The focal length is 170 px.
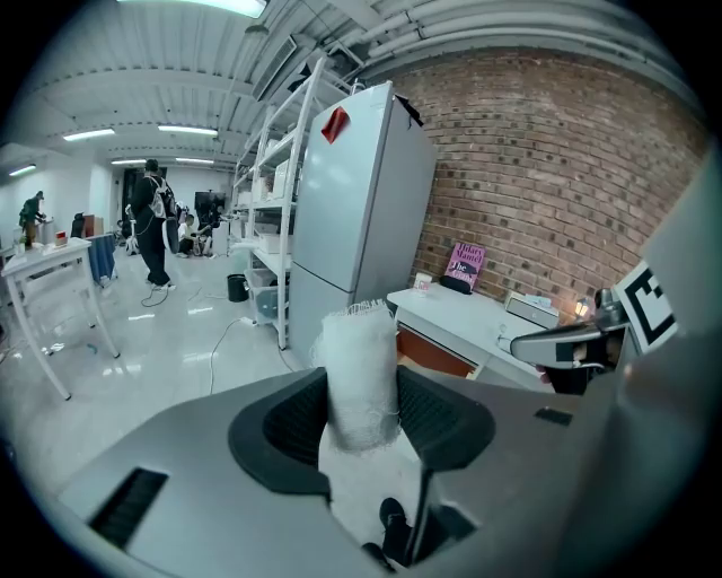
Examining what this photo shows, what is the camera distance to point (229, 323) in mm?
1278

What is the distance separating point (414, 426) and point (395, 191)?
2.485 ft

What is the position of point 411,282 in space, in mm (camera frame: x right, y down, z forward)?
(344, -25, 1107)

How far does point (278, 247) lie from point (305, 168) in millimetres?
696

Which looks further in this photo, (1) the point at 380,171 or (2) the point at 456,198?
(2) the point at 456,198

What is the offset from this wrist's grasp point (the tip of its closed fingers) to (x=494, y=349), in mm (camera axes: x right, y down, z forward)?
(315, 97, 222)

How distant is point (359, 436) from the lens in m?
0.07

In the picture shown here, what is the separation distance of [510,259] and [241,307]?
217.4 centimetres

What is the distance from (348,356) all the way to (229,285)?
2015 mm

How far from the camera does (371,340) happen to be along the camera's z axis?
0.09 m

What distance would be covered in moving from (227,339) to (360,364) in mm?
1507

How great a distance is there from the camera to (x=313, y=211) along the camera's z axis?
0.75 m

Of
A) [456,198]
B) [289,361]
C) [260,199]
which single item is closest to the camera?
[456,198]

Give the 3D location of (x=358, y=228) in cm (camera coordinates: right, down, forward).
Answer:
(-0.5, -20.4, 58.2)

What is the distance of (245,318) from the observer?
1.39m

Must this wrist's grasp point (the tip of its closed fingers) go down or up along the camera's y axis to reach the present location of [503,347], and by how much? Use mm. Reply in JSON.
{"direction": "down", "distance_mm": 90}

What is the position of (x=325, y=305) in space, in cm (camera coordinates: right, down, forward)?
(-15.6, 8.6, 76.7)

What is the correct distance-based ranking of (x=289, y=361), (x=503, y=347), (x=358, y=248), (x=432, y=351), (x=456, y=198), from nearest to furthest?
(x=503, y=347) → (x=432, y=351) → (x=358, y=248) → (x=456, y=198) → (x=289, y=361)

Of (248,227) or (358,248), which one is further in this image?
(248,227)

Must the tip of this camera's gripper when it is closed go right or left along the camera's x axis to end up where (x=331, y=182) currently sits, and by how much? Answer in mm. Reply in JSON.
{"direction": "left", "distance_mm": 127}

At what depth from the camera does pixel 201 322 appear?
46.38 inches

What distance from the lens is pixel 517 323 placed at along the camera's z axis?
0.51 meters

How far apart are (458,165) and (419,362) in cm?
107.6

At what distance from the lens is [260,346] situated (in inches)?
45.21

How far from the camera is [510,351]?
304 millimetres

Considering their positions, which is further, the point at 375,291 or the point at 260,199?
the point at 260,199

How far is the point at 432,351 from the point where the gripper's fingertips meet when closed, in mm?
512
